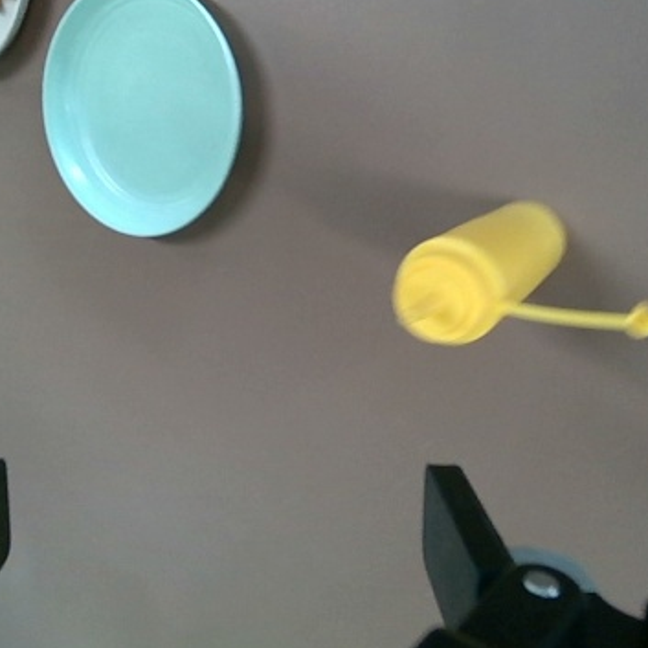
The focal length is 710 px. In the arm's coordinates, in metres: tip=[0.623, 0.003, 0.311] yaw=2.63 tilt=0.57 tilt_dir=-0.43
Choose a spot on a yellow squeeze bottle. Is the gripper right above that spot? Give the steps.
Yellow squeeze bottle: pixel (467, 278)
Spot straight below the gripper: (447, 309)
Error right in the image ≈ 0.008 m
Error up in the image ≈ 0.015 m
Image right, in the arm's axes = (cos(yaw), sin(yaw)) = (cos(2.63), sin(2.63)) = (-0.872, 0.490)
Image up, in the arm's axes = (-sin(yaw), cos(yaw)) = (-0.490, -0.872)
Move = error right × image right + error up × image up = 0.008 × (-0.872, 0.490) + 0.015 × (-0.490, -0.872) = (-0.014, -0.009) m
Target = tip + move = (0.623, 0.003) + (-0.014, -0.009) = (0.609, -0.006) m
Distance to move = √((-0.014)² + (-0.009)²) = 0.017 m
Lined up (within 0.02 m)? 0.017 < 0.02, so yes
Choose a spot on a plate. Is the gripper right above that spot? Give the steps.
Plate: pixel (144, 103)
Spot straight below the gripper: (447, 309)
Error right in the image ≈ -0.293 m
Error up in the image ≈ 0.089 m
Image right, in the arm's axes = (cos(yaw), sin(yaw)) = (cos(2.63), sin(2.63)) = (-0.872, 0.490)
Image up, in the arm's axes = (-sin(yaw), cos(yaw)) = (-0.490, -0.872)
Move = error right × image right + error up × image up = -0.293 × (-0.872, 0.490) + 0.089 × (-0.490, -0.872) = (0.212, -0.221) m
Target = tip + move = (0.623, 0.003) + (0.212, -0.221) = (0.835, -0.218) m
Distance to move = √(0.212² + (-0.221)²) = 0.306 m
Lined up (within 0.02 m)? 0.306 ≥ 0.02, so no
